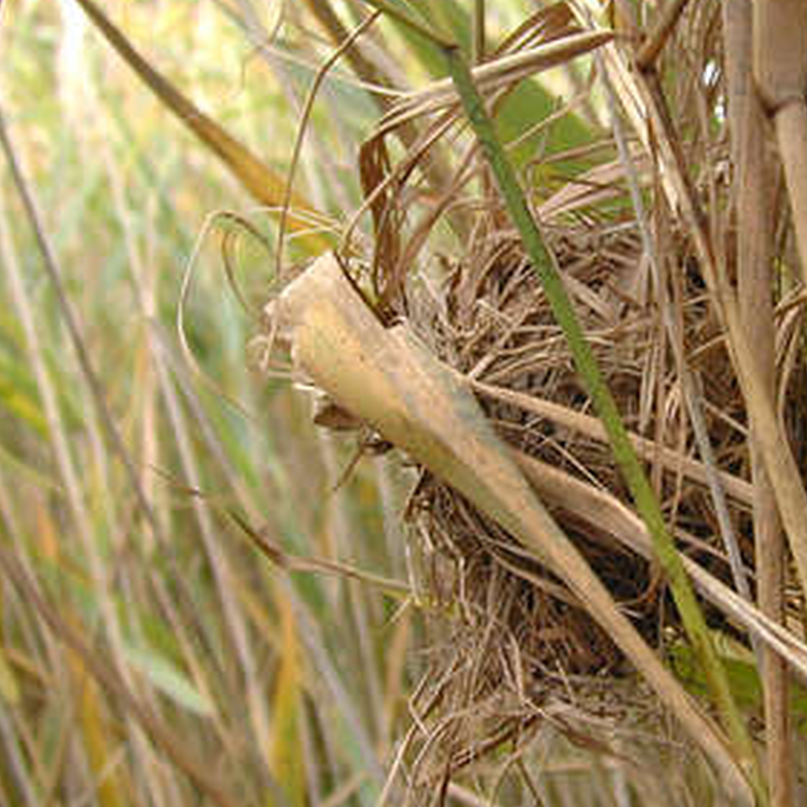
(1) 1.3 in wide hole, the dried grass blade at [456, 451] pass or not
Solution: yes
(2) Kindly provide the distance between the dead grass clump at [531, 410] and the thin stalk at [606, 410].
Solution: 1.9 in
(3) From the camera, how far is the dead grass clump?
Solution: 16.7 in
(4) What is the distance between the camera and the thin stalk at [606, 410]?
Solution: 14.9 in
